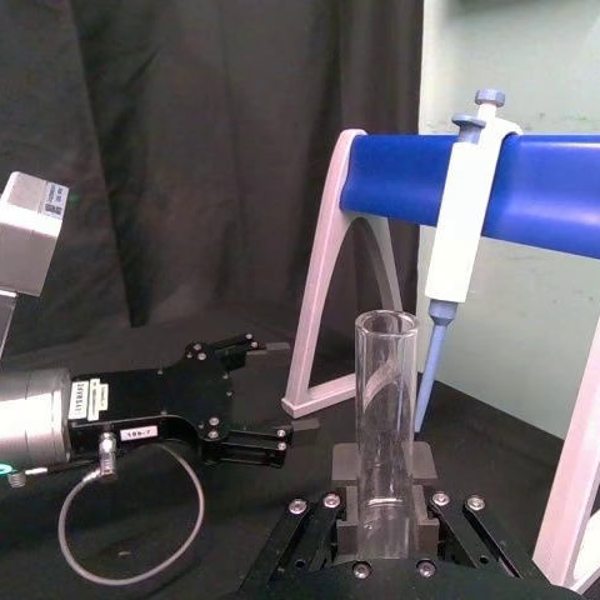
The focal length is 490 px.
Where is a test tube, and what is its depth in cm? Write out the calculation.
Pixel: (374, 424)
Edge pixels: (356, 434), (413, 434)
Size in the image = 413 − 356 = 57 px
Actual size ≈ 1.6 cm
Depth = focal length × actual size / size in the image = 490 × 1.6 / 57 = 13.8 cm
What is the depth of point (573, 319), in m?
0.733
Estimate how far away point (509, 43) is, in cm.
70.7
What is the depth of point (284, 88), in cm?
73.6
